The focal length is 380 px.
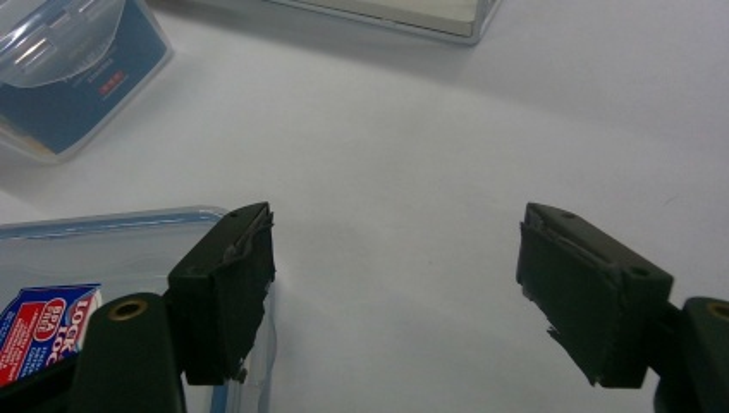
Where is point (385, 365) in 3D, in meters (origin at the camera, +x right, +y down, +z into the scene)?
(0.009, 0.065, 0.152)

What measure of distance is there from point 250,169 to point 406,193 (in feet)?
0.29

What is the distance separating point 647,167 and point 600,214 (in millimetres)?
37

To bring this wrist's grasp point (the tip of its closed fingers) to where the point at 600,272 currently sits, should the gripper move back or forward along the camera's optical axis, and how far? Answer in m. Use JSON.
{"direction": "back", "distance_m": 0.043}

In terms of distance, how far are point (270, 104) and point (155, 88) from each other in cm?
8.8

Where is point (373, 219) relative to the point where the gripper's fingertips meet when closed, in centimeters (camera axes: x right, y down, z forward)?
(-0.4, 0.0, 7.2)

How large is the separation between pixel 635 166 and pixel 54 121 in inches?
12.19

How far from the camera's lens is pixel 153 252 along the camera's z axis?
129 millimetres

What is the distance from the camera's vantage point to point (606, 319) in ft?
0.23

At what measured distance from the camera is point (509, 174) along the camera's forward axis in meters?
0.19

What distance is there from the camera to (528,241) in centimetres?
9.4

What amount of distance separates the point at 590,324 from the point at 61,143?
271 mm

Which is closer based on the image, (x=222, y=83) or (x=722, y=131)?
(x=722, y=131)

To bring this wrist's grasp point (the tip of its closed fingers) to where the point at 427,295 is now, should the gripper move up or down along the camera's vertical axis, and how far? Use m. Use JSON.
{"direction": "down", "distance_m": 0.032}

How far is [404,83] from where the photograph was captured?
0.23 meters

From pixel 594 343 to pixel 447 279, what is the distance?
0.308ft

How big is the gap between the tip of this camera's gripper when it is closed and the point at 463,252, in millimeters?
71

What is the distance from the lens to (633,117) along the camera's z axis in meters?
0.20

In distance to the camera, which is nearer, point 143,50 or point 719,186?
point 719,186

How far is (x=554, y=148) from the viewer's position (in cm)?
19.1

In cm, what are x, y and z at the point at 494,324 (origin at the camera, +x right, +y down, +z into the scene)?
(5.4, 4.9, 15.5)

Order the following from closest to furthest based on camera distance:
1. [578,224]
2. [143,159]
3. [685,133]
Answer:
1. [578,224]
2. [685,133]
3. [143,159]

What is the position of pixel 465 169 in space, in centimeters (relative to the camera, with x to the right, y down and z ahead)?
(5.2, -1.9, 19.2)

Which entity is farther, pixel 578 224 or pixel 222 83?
pixel 222 83

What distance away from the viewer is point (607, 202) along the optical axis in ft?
0.57

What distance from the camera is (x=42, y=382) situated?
2.28 inches

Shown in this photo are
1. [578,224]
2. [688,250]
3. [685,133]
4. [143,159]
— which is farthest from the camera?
[143,159]
